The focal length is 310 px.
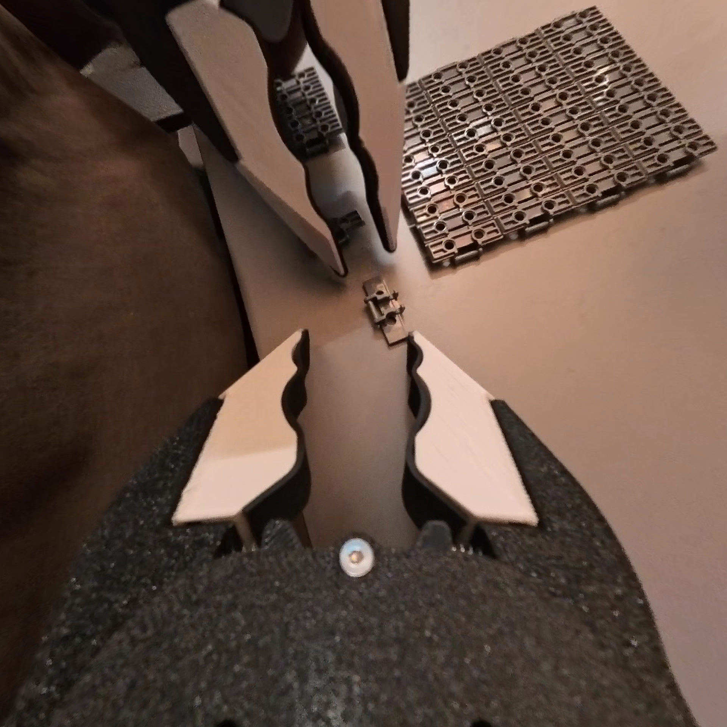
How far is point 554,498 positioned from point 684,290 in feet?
0.503

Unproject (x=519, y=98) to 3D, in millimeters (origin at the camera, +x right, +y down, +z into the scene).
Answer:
(90, -153, 176)

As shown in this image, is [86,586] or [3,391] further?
[3,391]

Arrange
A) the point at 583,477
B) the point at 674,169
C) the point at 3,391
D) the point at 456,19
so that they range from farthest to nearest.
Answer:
the point at 456,19, the point at 674,169, the point at 583,477, the point at 3,391

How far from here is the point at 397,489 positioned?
0.464ft

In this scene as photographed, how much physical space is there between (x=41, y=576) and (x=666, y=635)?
225 mm

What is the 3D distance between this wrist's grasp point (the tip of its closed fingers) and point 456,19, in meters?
0.231

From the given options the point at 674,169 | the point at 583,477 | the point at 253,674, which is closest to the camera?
the point at 253,674

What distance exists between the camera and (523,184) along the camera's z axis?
16.3 centimetres

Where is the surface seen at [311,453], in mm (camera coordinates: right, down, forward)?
(-25, 44, 150)

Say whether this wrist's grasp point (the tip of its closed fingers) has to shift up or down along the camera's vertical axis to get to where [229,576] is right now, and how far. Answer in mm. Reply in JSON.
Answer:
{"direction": "down", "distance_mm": 49}

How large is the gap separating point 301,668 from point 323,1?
0.563 ft

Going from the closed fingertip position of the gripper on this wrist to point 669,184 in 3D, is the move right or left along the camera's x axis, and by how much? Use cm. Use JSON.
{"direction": "right", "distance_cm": 16.0}

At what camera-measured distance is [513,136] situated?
0.170 meters

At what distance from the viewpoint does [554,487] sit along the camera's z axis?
2.67 inches

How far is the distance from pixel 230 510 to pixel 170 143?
248 millimetres

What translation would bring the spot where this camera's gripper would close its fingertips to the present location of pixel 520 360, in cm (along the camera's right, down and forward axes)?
(7.6, 1.3, -0.4)

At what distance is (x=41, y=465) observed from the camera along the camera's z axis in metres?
0.108

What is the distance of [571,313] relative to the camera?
150 mm

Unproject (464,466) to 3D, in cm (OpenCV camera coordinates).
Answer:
(2.4, 2.4, 7.2)

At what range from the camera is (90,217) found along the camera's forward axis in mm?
154

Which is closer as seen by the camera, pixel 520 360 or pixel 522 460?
pixel 522 460

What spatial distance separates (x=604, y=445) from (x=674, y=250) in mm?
105

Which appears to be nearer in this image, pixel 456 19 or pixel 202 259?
pixel 202 259

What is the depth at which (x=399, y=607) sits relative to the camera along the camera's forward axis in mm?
46

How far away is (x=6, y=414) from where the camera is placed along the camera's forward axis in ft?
0.342

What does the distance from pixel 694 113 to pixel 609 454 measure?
0.639 feet
